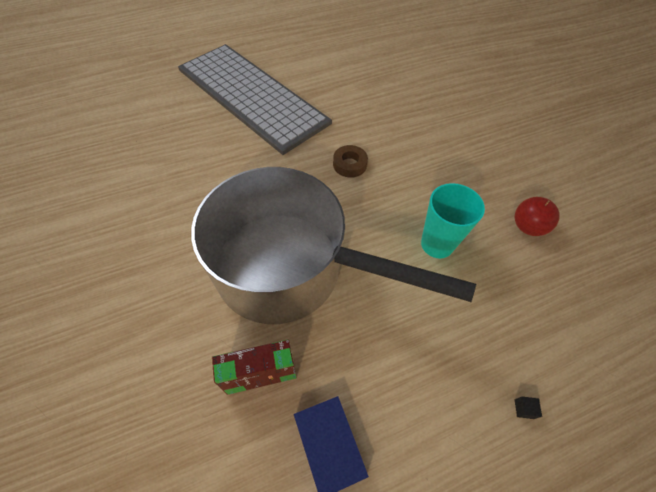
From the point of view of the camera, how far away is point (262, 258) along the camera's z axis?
0.600 metres

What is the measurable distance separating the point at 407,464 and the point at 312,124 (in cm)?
59.3

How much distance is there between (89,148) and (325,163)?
448 millimetres

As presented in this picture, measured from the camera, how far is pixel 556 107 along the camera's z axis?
2.674 ft

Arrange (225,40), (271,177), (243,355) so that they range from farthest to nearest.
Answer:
(225,40), (271,177), (243,355)

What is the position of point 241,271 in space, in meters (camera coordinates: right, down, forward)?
(-0.133, 0.040, 0.587)

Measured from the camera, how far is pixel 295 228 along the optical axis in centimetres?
63.2

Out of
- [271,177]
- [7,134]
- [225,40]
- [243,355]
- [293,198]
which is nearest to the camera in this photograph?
[243,355]

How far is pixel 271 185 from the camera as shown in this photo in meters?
0.583

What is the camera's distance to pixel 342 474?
42.5 cm

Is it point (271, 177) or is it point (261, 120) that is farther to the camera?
point (261, 120)

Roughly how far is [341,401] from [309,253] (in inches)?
8.85

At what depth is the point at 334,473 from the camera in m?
0.425

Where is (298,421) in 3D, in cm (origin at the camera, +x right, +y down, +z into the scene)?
(-3.6, 20.9, 45.3)

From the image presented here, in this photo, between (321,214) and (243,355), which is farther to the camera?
(321,214)

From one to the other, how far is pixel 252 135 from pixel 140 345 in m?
0.434

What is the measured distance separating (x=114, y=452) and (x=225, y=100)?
63.9 cm

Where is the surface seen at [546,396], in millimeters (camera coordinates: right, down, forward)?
(288, 198, 503)

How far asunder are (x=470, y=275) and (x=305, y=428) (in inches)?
13.21

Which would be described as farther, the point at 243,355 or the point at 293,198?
the point at 293,198

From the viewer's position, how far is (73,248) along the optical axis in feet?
1.996

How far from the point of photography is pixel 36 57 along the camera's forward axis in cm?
87.3

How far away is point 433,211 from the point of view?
0.528m
